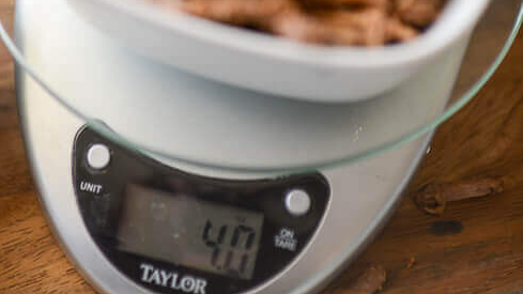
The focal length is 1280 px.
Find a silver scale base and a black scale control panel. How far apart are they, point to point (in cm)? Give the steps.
Silver scale base: pixel (208, 152), depth ~ 39.1 cm
Black scale control panel: pixel (190, 220), depth ~ 41.2 cm
Gap across the image ~ 2.5 cm
Depth gap = 41.2 - 39.1 = 2.1 cm
Straight-line distance = sqrt(gap across the image**2 + depth gap**2) = sqrt(2.5**2 + 2.1**2) = 3.3 cm
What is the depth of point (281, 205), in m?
0.41
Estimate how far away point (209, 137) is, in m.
0.39
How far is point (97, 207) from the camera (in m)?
0.42
